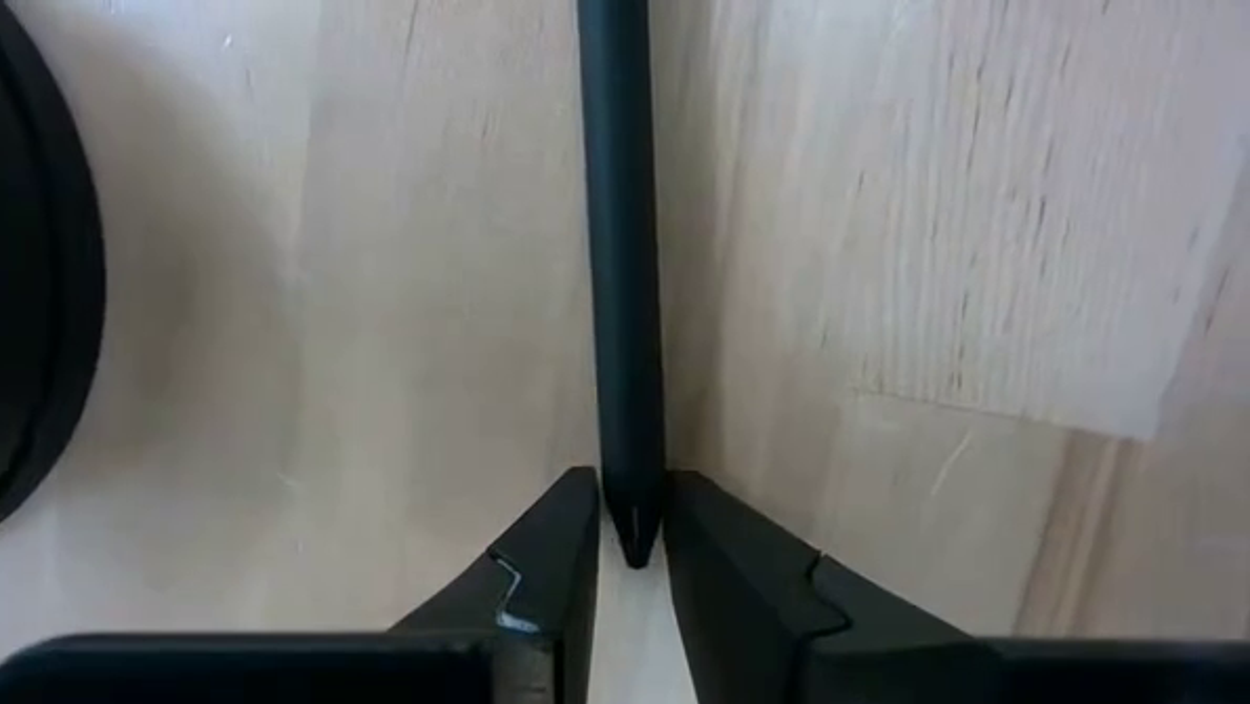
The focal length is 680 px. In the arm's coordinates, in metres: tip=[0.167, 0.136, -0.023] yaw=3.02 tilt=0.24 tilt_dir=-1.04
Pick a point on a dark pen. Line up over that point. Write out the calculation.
Dark pen: at (622, 251)
Spot straight below the gripper: (648, 502)
Error right in the picture ≈ -0.003 m
Error up in the picture ≈ 0.040 m
Picture right, in the arm's axes = (cos(yaw), sin(yaw)) = (cos(3.02), sin(3.02)) = (-0.993, 0.121)
Picture up, in the arm's axes = (-sin(yaw), cos(yaw)) = (-0.121, -0.993)
Move = error right × picture right + error up × picture up = -0.003 × (-0.993, 0.121) + 0.040 × (-0.121, -0.993) = (-0.002, -0.040) m
New position = tip + move = (0.167, 0.136) + (-0.002, -0.040) = (0.165, 0.096) m
Distance to move = √((-0.002)² + (-0.040)²) = 0.040 m
Lined up before the move (within 0.02 m)? 0.040 ≥ 0.02, so no
